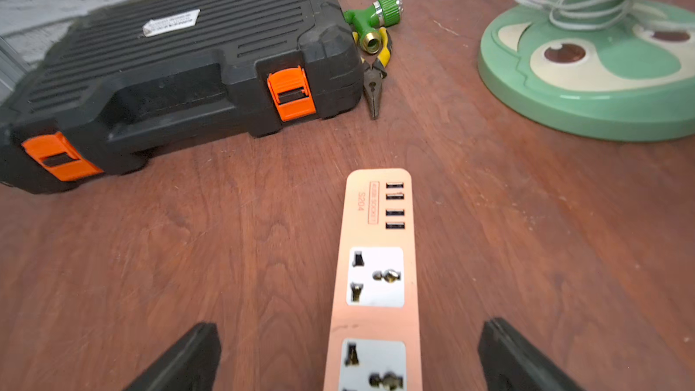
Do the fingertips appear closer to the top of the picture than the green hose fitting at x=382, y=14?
No.

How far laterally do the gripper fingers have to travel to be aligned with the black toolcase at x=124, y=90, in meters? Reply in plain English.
Relative to the jaws, the side-to-side position of the black toolcase at x=124, y=90 is 0.220 meters left.

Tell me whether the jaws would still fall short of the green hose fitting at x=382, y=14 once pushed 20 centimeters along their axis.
yes

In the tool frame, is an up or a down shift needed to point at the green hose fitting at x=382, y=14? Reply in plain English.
In the gripper frame, the vertical direction toward the green hose fitting at x=382, y=14 is up.

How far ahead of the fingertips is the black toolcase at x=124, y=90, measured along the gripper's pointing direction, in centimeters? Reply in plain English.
Moving straight along its axis, the tool tip reaches the level of the black toolcase at x=124, y=90 after 21.7 centimeters.

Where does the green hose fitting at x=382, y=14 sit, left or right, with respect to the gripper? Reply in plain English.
Relative to the gripper, the green hose fitting at x=382, y=14 is on the right.

